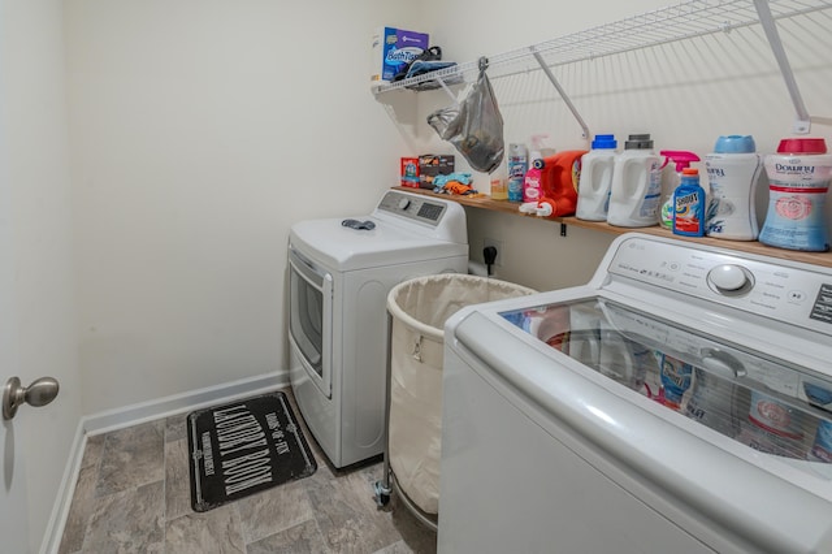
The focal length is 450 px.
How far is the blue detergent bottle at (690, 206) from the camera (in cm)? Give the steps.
Edge pixels: (690, 167), (688, 237)
True span ≈ 17.4 cm
Span in pixels = √((690 − 688)² + (237 − 167)²) = 70 px
Depth = focal length × true span ÷ span in pixels = 450 × 17.4 ÷ 70 = 111.9 cm
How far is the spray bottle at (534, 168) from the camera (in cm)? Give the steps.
Edge pixels: (539, 134), (529, 202)
True span ≈ 23.9 cm
Span in pixels = √((539 − 529)² + (202 − 134)²) = 69 px
Depth = focal length × true span ÷ span in pixels = 450 × 23.9 ÷ 69 = 155.9 cm
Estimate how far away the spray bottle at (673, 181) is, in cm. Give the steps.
Edge pixels: (670, 149), (671, 229)
True span ≈ 21.8 cm
Span in pixels = √((671 − 670)² + (229 − 149)²) = 80 px
Depth = focal length × true span ÷ span in pixels = 450 × 21.8 ÷ 80 = 122.6 cm
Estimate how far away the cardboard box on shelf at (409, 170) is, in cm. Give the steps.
Edge pixels: (409, 156), (409, 187)
True span ≈ 17.3 cm
Span in pixels = 187 − 156 = 31 px
Depth = focal length × true span ÷ span in pixels = 450 × 17.3 ÷ 31 = 251.1 cm
